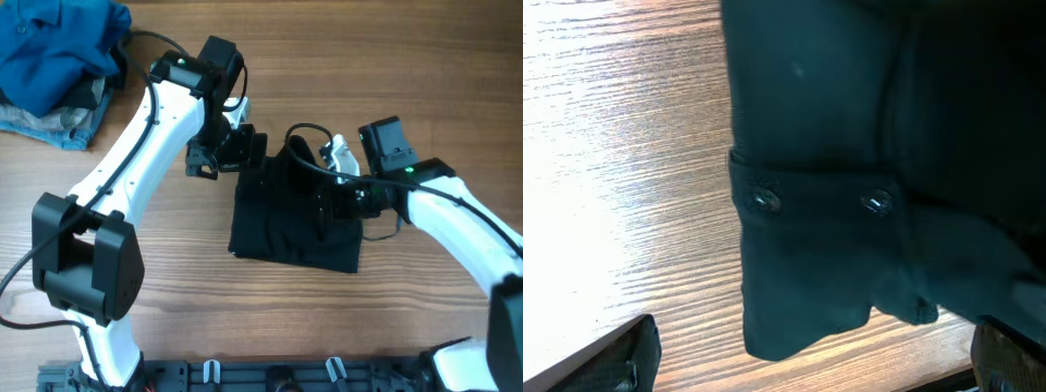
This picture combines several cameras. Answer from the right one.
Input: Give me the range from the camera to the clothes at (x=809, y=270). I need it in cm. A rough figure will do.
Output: around 18cm
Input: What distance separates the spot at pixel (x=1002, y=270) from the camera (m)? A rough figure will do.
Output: around 0.16m
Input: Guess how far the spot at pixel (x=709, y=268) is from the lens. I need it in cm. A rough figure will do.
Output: around 23cm
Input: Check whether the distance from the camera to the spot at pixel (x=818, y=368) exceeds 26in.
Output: no
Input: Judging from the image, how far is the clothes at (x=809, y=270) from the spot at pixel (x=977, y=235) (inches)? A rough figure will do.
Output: around 3in
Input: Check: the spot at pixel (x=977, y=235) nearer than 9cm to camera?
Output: no
